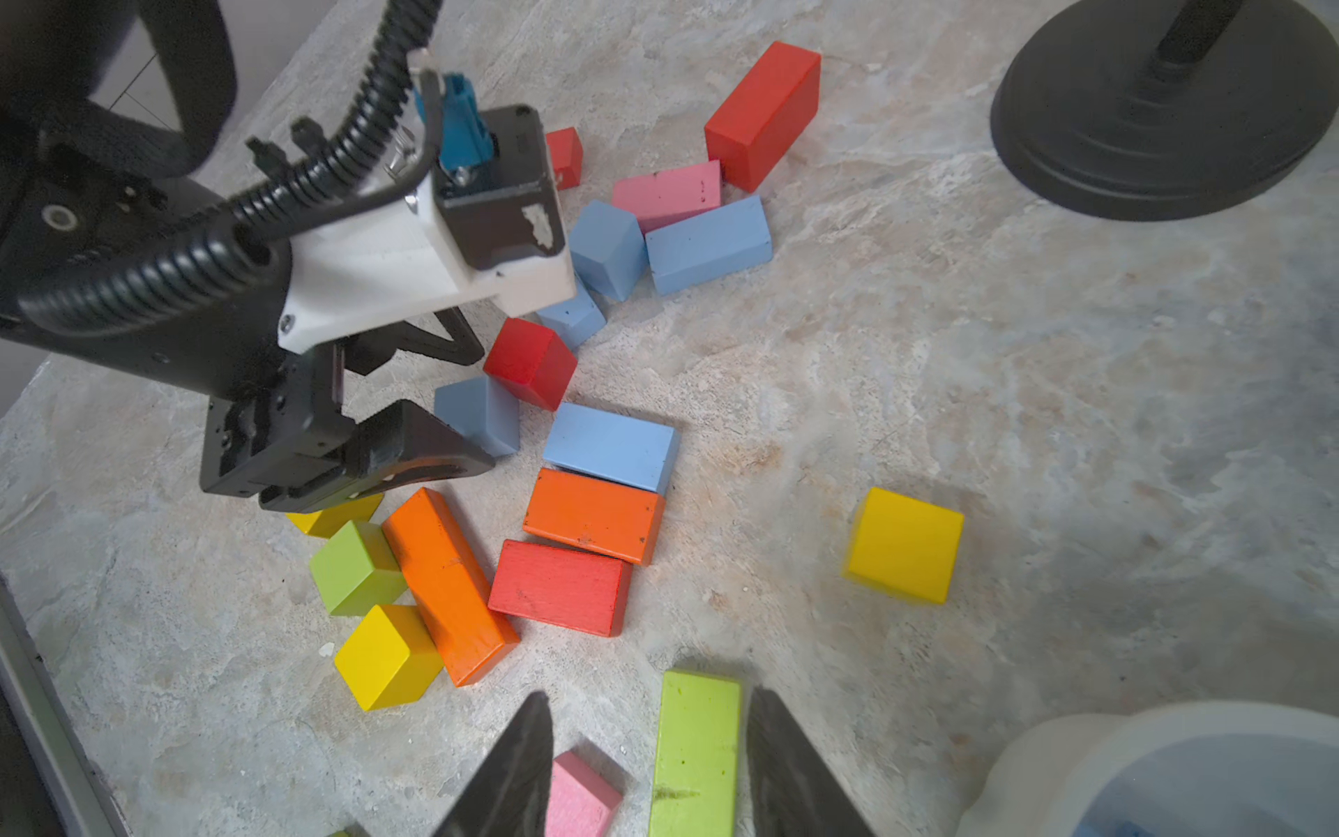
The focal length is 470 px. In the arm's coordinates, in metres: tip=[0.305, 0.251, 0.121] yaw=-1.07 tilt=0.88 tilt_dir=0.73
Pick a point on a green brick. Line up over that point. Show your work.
Green brick: at (696, 754)
Going straight down, the gripper lands at: (718, 684)
Gap right in the image ≈ -0.009 m
Gap up in the image ≈ -0.022 m
Image right, in the arm's axes = (cos(yaw), sin(yaw)) = (cos(-1.07), sin(-1.07)) = (0.480, -0.877)
Image up, in the arm's axes = (-sin(yaw), cos(yaw)) = (0.877, 0.480)
Move = gap right × image right + gap up × image up = -0.009 × (0.480, -0.877) + (-0.022) × (0.877, 0.480) = (-0.024, -0.003) m
Target = tip + move = (0.305, 0.251) + (-0.024, -0.003) = (0.281, 0.248) m
Distance to move = √((-0.024)² + (-0.003)²) = 0.024 m
Already lined up (within 0.02 m)? 0.024 ≥ 0.02, so no
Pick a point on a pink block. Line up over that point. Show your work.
Pink block: at (579, 794)
Going straight down, the gripper lands at: (718, 684)
Gap right in the image ≈ -0.055 m
Gap up in the image ≈ -0.037 m
Image right, in the arm's axes = (cos(yaw), sin(yaw)) = (cos(-1.07), sin(-1.07)) = (0.480, -0.877)
Image up, in the arm's axes = (-sin(yaw), cos(yaw)) = (0.877, 0.480)
Move = gap right × image right + gap up × image up = -0.055 × (0.480, -0.877) + (-0.037) × (0.877, 0.480) = (-0.059, 0.030) m
Target = tip + move = (0.305, 0.251) + (-0.059, 0.030) = (0.246, 0.281) m
Distance to move = √((-0.059)² + 0.030²) = 0.066 m
Already lined up (within 0.02 m)? 0.066 ≥ 0.02, so no
